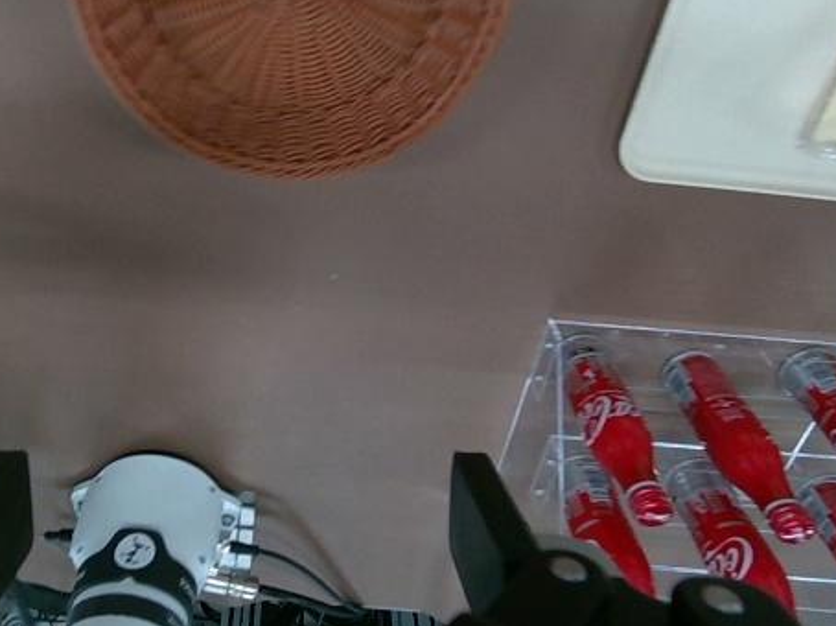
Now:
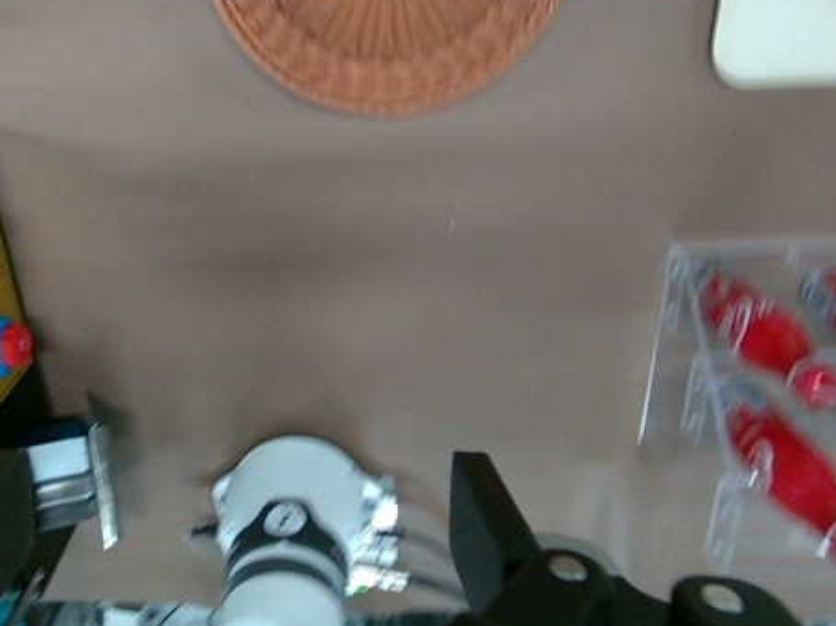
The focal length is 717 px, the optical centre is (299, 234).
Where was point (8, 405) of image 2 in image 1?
out of view
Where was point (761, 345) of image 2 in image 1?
[611, 448]
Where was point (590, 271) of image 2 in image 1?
[467, 334]
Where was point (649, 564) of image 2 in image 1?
hidden
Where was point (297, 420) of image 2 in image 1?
[159, 438]
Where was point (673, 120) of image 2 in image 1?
[569, 204]
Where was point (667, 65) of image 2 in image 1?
[573, 151]
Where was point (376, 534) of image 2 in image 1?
[233, 546]
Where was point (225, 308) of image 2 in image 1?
[90, 330]
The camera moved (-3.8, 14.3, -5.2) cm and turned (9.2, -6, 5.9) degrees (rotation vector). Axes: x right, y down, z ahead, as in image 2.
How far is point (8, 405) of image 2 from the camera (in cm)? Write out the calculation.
In image 1: out of view, so can't triangulate
Depth ≈ 69.8 cm
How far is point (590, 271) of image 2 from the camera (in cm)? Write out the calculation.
In image 1: (467, 334)
Lens distortion: small
Without the rotation = (467, 334) rotated by (-9.2, 6, -5.9) degrees = (572, 437)
Parallax in y = 437 - 271 = 166 px
Pixels from centre = 437 - 234 = 203 px
Depth = (focal length · move down - pixels from centre · move ahead) / parallax = (717 · 14.3 - 203 · (-5.2)) / 166 = (10253.1 - (-1055.6)) / 166 = 11308.7 / 166 = 68.1 cm
